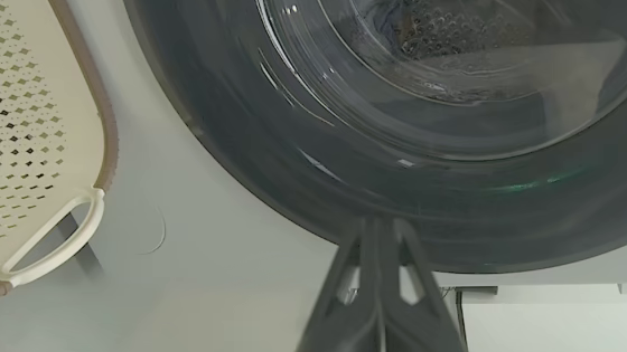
i need the depth for the basket @ (x=76, y=75)
Use centimeters.
Answer: 45.1
For this image, determine the depth of the point at (x=506, y=332). Use centimeters.
Answer: 334.7
What's the distance from my viewpoint to the point at (x=550, y=12)? Use centimeters.
Answer: 36.4
